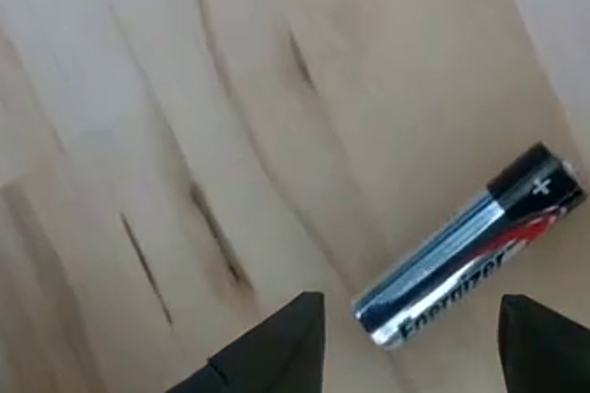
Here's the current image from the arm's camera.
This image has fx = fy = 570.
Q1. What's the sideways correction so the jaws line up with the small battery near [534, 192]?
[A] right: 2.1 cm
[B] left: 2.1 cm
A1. [A] right: 2.1 cm

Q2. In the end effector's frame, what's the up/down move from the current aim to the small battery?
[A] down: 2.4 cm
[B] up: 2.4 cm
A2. [B] up: 2.4 cm

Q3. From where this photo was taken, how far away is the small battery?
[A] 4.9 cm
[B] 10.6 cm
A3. [B] 10.6 cm

